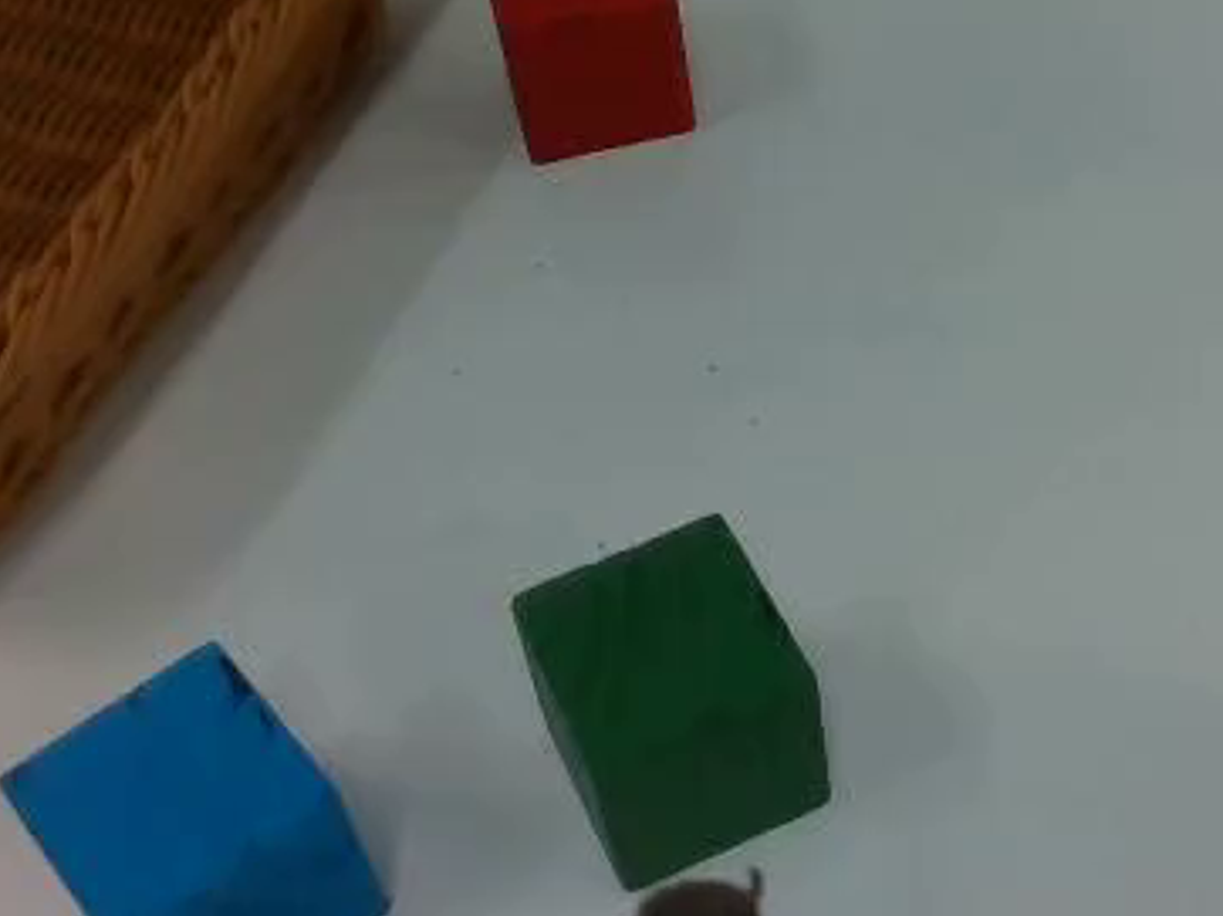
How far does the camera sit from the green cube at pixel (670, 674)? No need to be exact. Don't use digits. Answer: Forty-one centimetres
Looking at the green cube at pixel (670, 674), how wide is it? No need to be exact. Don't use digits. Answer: Five centimetres
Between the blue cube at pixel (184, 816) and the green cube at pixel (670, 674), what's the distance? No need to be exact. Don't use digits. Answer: Ten centimetres
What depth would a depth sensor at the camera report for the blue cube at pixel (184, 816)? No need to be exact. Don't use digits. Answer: Forty centimetres
